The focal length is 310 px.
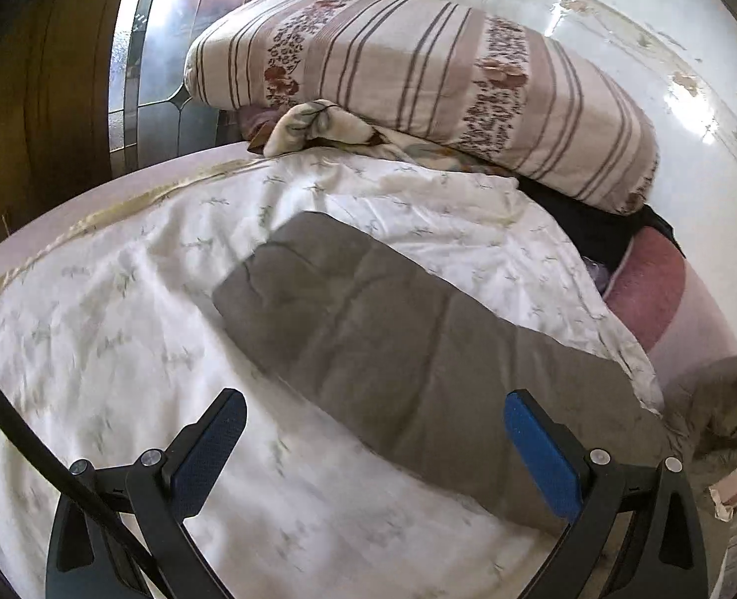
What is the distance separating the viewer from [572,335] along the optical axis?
30.8cm

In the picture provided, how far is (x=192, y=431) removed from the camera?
76mm

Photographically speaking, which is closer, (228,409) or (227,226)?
(228,409)

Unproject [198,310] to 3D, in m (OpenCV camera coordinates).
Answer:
(-0.115, 0.007, 0.184)

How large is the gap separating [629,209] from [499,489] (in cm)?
42.9

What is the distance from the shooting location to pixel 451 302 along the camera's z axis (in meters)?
0.242

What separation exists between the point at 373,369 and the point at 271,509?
10.2 centimetres

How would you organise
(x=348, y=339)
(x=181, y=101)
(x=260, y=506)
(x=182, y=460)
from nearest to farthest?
1. (x=182, y=460)
2. (x=260, y=506)
3. (x=348, y=339)
4. (x=181, y=101)

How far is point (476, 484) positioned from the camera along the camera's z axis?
15.2 centimetres

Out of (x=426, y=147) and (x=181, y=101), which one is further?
(x=181, y=101)

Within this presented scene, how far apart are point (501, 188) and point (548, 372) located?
0.856 ft

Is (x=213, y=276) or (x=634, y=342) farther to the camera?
(x=634, y=342)

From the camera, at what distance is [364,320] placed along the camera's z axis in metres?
0.200

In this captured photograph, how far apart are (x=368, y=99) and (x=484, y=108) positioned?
14.7cm

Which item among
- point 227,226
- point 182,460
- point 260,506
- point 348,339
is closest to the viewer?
point 182,460

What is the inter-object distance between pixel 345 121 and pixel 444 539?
0.414m

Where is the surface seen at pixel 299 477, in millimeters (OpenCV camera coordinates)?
(-38, 96, 142)

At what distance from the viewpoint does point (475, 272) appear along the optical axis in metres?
0.311

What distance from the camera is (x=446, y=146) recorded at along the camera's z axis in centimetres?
36.6

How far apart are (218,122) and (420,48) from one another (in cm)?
55.3

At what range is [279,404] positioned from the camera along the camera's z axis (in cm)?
16.6

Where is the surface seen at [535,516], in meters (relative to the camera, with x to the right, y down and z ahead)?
(0.110, 0.145, 0.141)

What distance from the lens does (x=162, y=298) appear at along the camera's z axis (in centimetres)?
17.7
